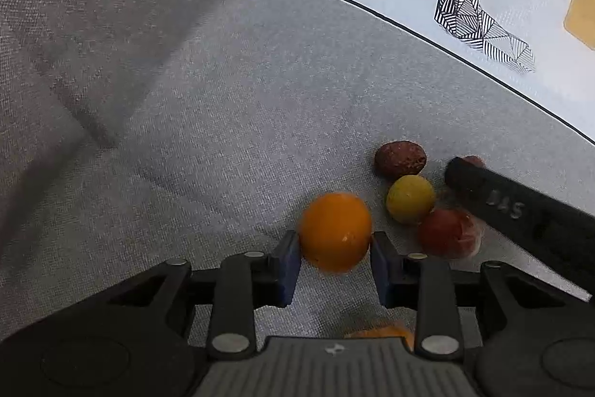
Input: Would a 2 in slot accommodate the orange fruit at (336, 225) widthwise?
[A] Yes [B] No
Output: A
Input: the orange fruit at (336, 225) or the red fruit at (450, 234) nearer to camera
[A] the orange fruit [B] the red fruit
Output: A
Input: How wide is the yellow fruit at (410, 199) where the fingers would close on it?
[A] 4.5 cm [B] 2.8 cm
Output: B
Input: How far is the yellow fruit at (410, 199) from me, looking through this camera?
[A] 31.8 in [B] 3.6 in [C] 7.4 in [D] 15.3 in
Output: C
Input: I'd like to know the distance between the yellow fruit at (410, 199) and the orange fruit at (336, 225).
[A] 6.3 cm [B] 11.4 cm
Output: A
